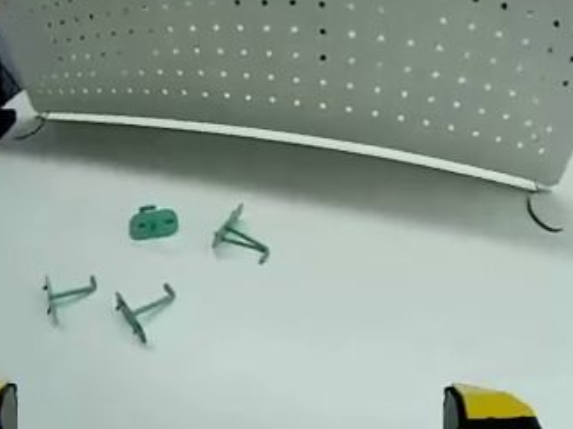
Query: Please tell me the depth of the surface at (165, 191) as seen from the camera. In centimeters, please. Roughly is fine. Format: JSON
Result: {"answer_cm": 35}
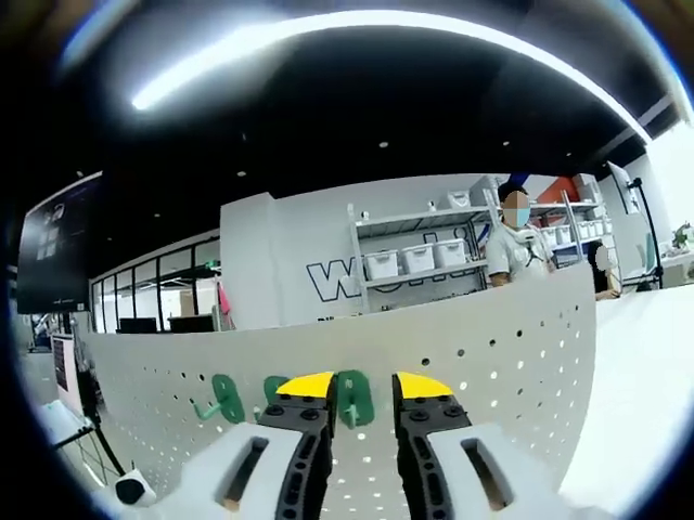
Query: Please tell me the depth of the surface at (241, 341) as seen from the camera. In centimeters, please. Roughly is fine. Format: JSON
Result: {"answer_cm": 15}
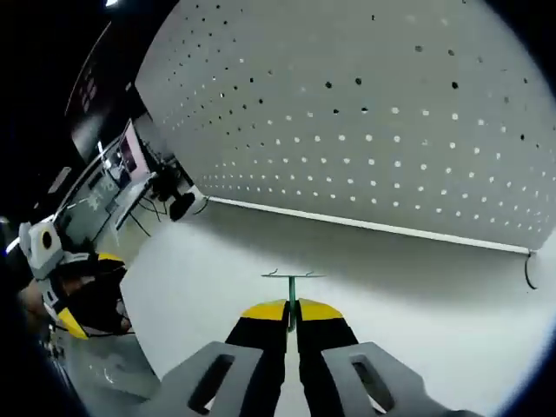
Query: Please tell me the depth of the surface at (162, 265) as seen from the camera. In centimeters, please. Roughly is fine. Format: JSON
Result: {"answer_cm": 36}
